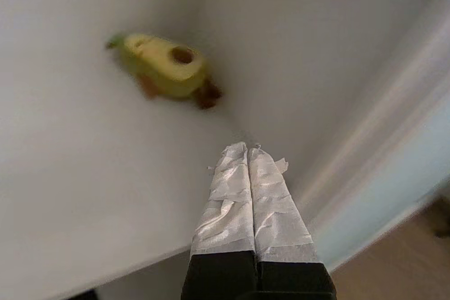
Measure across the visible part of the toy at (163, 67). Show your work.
Real size ~ 13.9 cm
Endpoints: (157, 95), (170, 41)
Size in the image = sqrt((170 - 157)**2 + (95 - 41)**2) = 56 px
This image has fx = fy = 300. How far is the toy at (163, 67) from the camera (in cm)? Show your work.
Depth = focal length * real size / size in the image = 300 * 13.9 / 56 = 74.5 cm
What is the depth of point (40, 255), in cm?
35.8
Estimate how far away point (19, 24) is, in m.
0.605
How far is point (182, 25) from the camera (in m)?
0.798
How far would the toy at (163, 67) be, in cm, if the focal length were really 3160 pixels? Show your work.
Depth = focal length * real size / size in the image = 3160 * 13.9 / 56 = 784.4 cm
